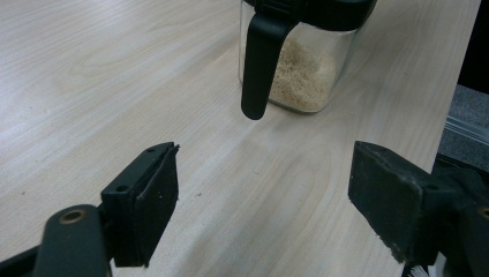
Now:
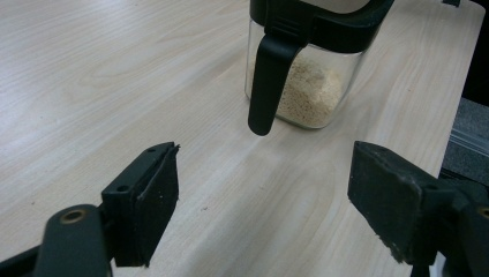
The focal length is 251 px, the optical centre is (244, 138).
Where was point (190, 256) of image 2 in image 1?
[185, 242]
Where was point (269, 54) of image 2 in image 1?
[259, 33]
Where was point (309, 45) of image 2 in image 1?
[301, 24]
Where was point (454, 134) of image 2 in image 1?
[452, 122]
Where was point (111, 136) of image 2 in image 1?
[102, 125]
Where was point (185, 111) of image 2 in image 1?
[177, 98]
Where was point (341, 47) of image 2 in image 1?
[334, 25]
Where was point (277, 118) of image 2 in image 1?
[271, 103]
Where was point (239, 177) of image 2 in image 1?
[233, 162]
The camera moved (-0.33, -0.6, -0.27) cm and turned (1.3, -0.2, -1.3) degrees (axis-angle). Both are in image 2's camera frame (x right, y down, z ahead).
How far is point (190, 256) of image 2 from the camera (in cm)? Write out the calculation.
In image 1: (185, 242)
Lens distortion: small
With the camera's turn undone = (185, 242) rotated by (-1.3, 0.2, 1.3) degrees = (183, 247)
Parallax in y = 247 - 256 = -9 px, too small to triangulate
Depth by eye ≈ 12.8 cm
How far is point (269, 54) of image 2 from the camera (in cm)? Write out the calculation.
In image 1: (259, 33)
Lens distortion: small
With the camera's turn undone = (259, 33) rotated by (-1.3, 0.2, 1.3) degrees = (262, 40)
Parallax in y = 40 - 54 = -14 px
Pixels from centre = 40 - 138 = -98 px
Depth = (focal length · move down - pixels from centre · move ahead) / parallax = (251 · (-0.6) - (-98) · (-0.27)) / (-14) = (-150.6 - 26.46) / (-14) = -177.06 / (-14) = 12.6 cm
